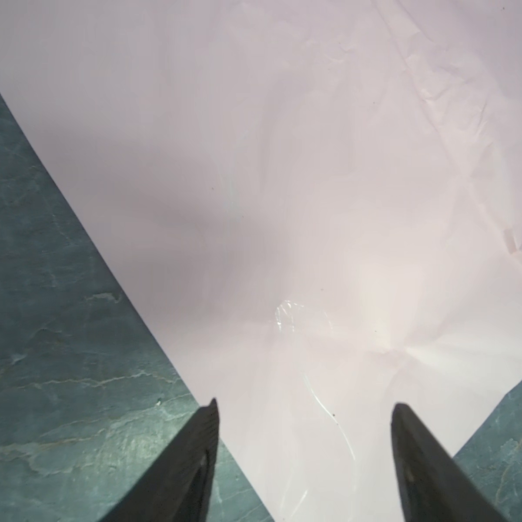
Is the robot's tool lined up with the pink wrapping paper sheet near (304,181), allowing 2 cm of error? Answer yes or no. no
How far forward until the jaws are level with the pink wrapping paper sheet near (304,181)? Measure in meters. Approx. 0.142 m.
